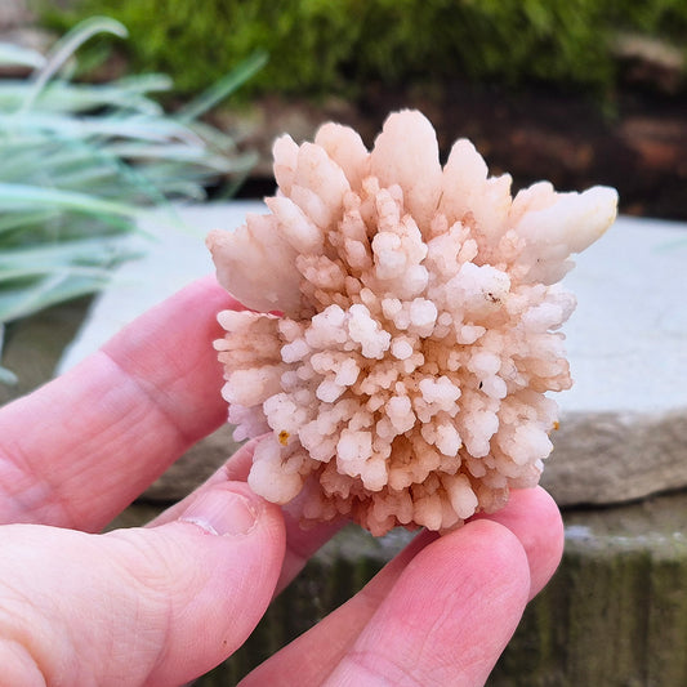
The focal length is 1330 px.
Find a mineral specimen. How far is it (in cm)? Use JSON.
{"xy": [397, 328], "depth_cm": 18.3}
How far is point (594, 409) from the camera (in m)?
0.247
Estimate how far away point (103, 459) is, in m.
0.216
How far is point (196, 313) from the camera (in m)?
0.217
